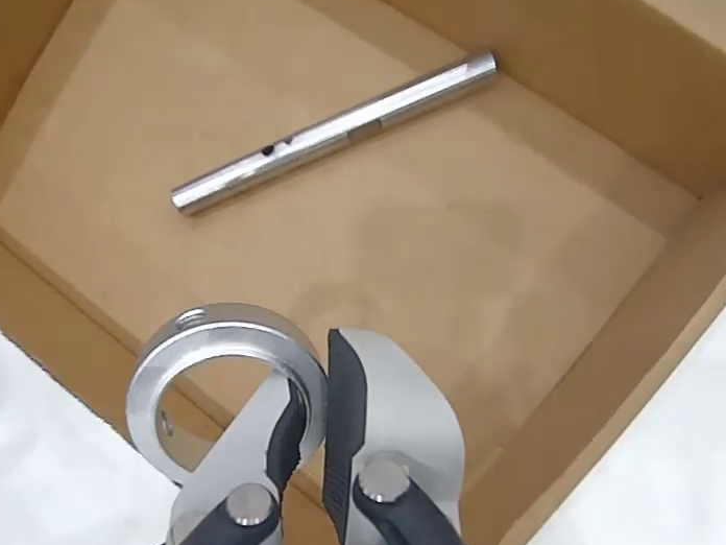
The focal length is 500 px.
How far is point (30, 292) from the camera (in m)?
0.240
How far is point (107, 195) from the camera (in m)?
0.257
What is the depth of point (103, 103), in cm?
25.9
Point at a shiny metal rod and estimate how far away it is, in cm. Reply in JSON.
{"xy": [363, 121], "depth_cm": 22.0}
